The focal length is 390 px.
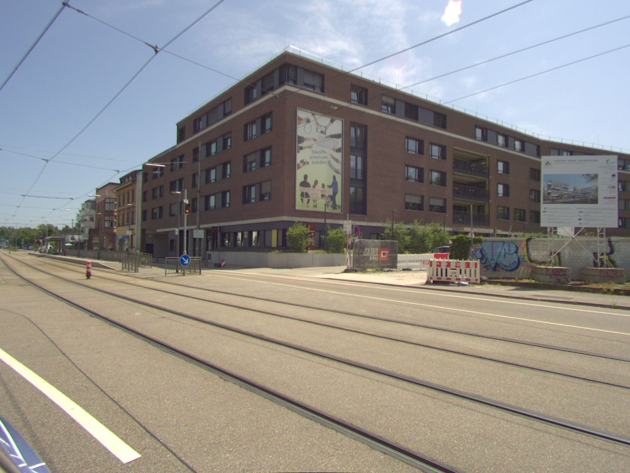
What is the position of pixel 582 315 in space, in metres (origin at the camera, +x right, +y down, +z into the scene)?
(6.50, 1.88, 9.52)

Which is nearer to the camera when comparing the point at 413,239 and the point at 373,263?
the point at 373,263

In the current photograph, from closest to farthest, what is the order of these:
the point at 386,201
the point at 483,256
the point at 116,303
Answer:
the point at 116,303
the point at 483,256
the point at 386,201

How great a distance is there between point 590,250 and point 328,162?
21.6m

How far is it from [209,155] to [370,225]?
20.1 metres

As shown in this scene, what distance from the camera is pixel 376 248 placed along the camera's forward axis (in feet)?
84.2

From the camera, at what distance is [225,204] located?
133 feet

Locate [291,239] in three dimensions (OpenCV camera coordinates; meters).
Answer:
(-1.83, 0.19, 30.70)

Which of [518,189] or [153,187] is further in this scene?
[153,187]

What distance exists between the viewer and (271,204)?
33.3 m

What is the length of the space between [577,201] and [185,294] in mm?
16250

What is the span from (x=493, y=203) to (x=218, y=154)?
3357cm

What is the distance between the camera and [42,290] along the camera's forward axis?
44.9ft

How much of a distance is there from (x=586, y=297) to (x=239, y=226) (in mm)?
29419

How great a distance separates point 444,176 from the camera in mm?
44033

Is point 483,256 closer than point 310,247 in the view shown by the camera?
Yes

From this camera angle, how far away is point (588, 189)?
1669 cm

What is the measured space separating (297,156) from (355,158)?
6671mm

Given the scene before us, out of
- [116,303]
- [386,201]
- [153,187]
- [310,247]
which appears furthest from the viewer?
[153,187]

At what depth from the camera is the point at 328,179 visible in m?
34.6

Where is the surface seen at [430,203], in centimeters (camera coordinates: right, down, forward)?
(1255, -347, 4267)

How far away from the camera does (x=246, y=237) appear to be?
3660 cm

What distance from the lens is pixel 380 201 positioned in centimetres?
3806
